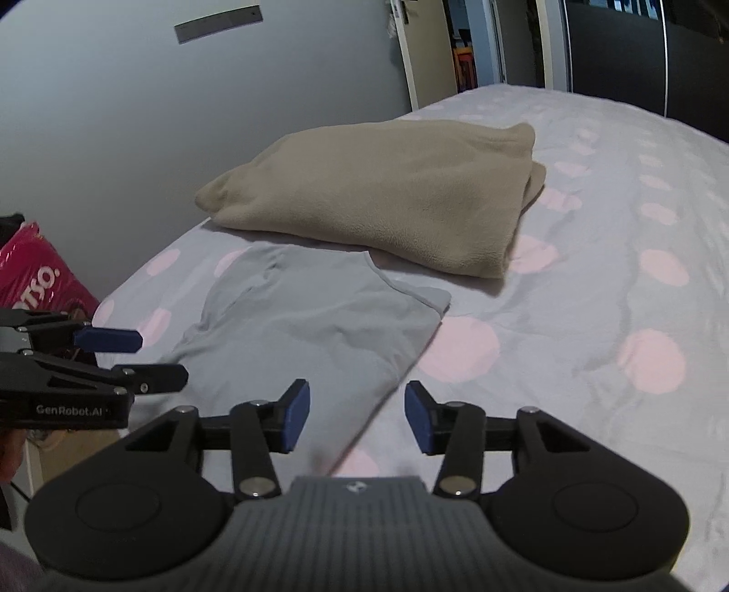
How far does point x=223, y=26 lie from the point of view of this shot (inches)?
39.2 in.

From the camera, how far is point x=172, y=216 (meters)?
1.248 m.

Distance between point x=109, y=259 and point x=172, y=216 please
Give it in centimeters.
33.3 cm.

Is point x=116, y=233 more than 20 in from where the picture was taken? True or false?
True.

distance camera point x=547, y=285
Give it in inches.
11.6 in.

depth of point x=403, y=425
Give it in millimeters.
230 mm.

